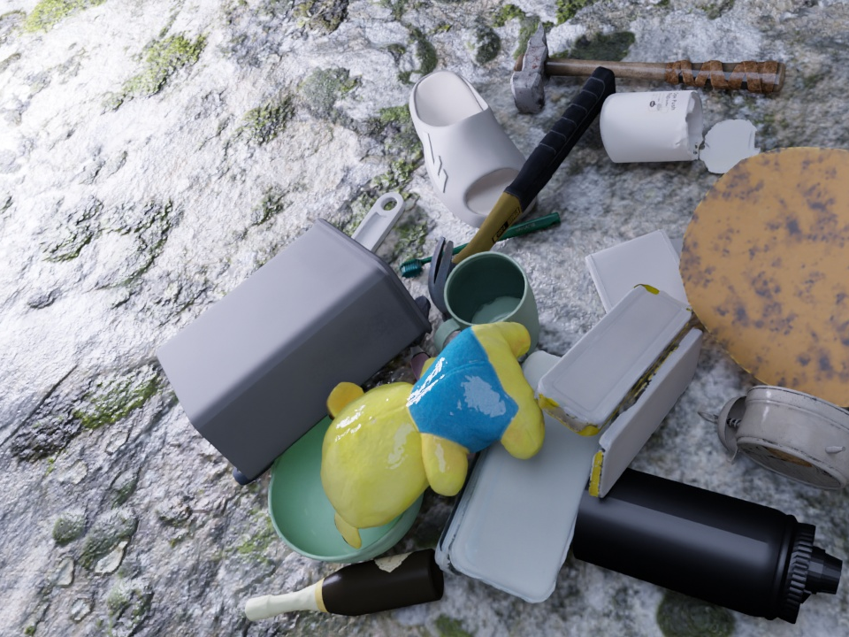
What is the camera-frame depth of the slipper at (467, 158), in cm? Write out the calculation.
Edges: (415, 84), (497, 201)
Physical size across the line of sight ≈ 16.9 cm
Size in the image = √((497 − 415)² + (201 − 84)²) = 143 px
Focal length ≈ 810 px
Distance from the camera = focal length × physical size ÷ size in the image = 810 × 16.9 ÷ 143 = 95.7 cm
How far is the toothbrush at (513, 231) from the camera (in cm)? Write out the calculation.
Edges: (399, 272), (560, 218)
Physical size across the line of sight ≈ 19.0 cm
Size in the image = √((560 − 399)² + (272 − 218)²) = 170 px
Distance from the camera = focal length × physical size ÷ size in the image = 810 × 19.0 ÷ 170 = 90.5 cm
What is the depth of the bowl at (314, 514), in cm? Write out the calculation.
Edges: (278, 457), (390, 548)
Physical size across the line of sight ≈ 13.6 cm
Size in the image = √((390 − 278)² + (548 − 457)²) = 144 px
Distance from the camera = focal length × physical size ÷ size in the image = 810 × 13.6 ÷ 144 = 76.5 cm
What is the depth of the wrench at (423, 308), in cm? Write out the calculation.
Edges: (242, 485), (430, 308)
Physical size across the line of sight ≈ 27.1 cm
Size in the image = √((430 − 242)² + (485 − 308)²) = 258 px
Distance from the camera = focal length × physical size ÷ size in the image = 810 × 27.1 ÷ 258 = 85.1 cm
